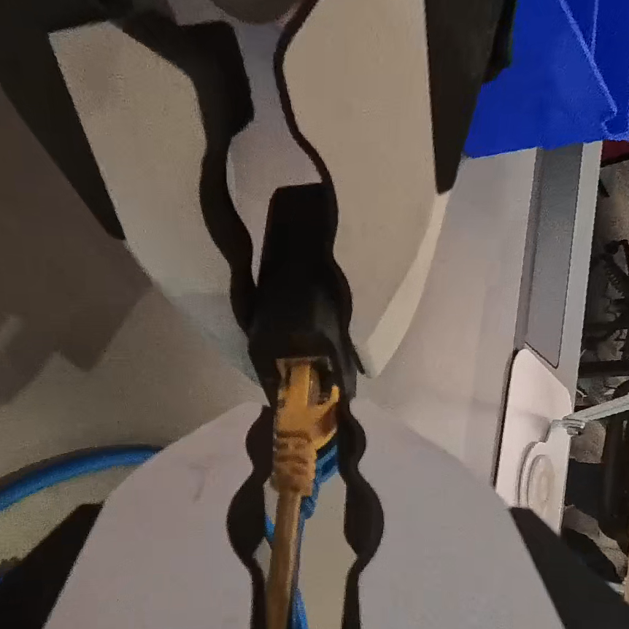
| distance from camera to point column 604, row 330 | 2.835m |
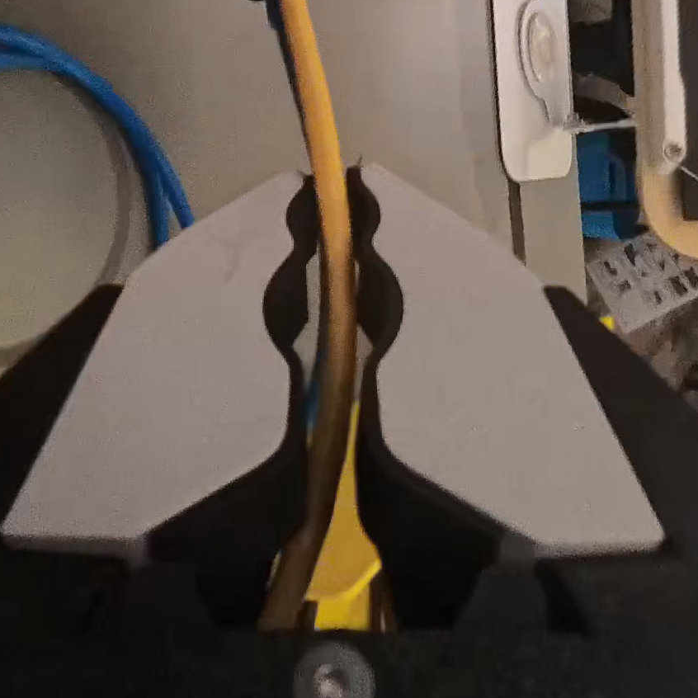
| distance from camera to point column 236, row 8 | 0.281m |
